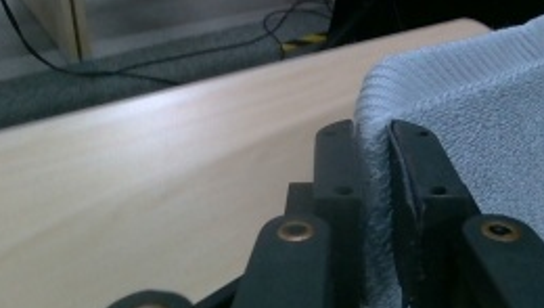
distance from camera to the surface at (212, 51) in millimeters? A rough figure will do. Answer in JSON.
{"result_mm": 1714}
Of the two, the surface at (323, 145) and the surface at (63, 141), which one is farther back? Answer in JSON.
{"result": "surface at (63, 141)"}
Length of the straight line joining the surface at (398, 135) and the surface at (323, 145) in millimeters? A rough figure will do. Answer in JSON.
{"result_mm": 17}
Quick check: how far is the surface at (118, 42) from the surface at (34, 256) in millimeters? A rough figure will do. Answer in JSON.
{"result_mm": 1482}
How far does the camera sit from the surface at (536, 133) in millimeters? A rough figure will do. Answer in JSON.
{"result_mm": 164}
